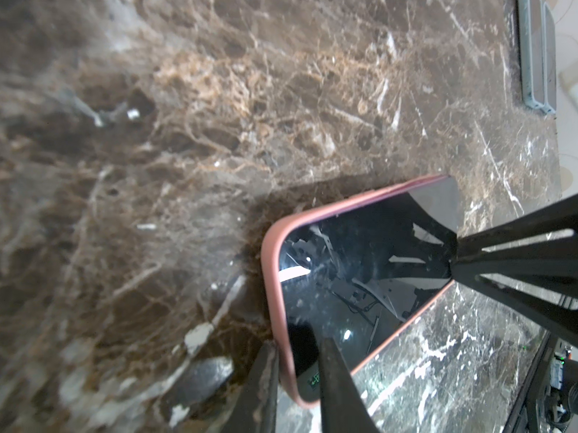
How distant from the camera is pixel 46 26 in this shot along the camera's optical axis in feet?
0.218

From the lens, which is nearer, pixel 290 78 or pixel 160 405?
pixel 160 405

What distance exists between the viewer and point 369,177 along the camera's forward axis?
136 mm

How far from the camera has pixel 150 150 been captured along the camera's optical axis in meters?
0.078

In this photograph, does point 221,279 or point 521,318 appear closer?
point 221,279

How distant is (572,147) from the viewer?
1.520 ft

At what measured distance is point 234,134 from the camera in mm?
94

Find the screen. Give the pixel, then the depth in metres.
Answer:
[359, 284], 0.111 metres

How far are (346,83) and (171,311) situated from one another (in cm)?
12.6

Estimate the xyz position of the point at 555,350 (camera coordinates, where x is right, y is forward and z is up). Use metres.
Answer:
(0.380, 0.330, -0.178)

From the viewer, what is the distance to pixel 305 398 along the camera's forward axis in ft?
0.312

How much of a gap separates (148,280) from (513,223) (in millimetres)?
198

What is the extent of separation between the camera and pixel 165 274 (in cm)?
7.9

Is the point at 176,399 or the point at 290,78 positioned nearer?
the point at 176,399

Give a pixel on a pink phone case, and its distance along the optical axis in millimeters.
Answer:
[271,270], 88 millimeters

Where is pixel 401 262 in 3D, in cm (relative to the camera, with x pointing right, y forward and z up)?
(6.1, 12.9, -2.3)

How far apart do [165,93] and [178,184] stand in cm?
2.8

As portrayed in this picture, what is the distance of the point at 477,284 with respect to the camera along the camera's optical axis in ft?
0.508

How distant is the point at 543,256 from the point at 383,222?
0.084m
